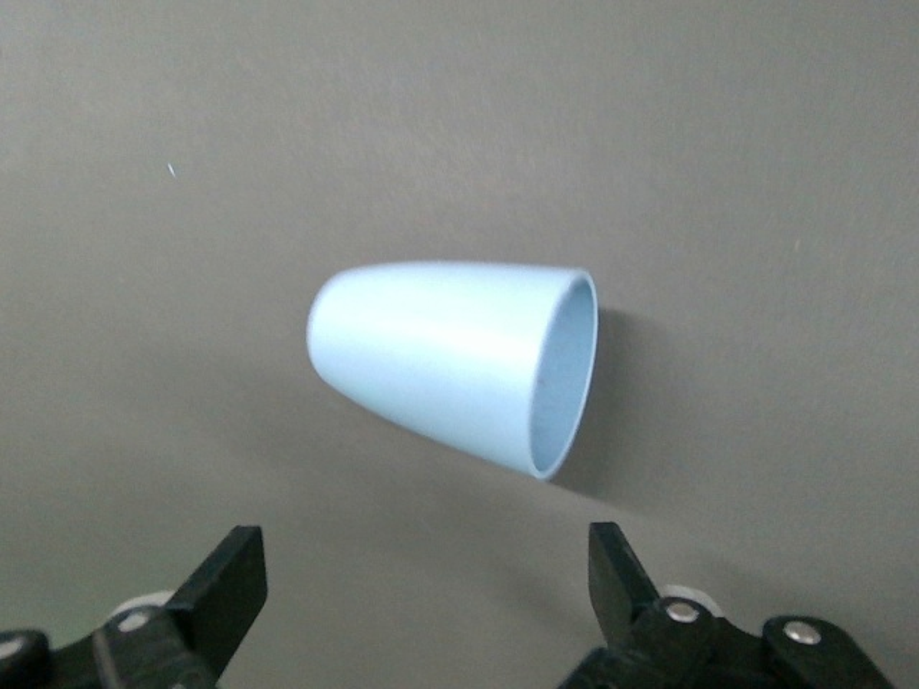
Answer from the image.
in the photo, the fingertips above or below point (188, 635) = above
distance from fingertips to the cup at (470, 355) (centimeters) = 7
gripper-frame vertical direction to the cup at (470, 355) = up
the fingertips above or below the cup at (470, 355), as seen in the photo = below
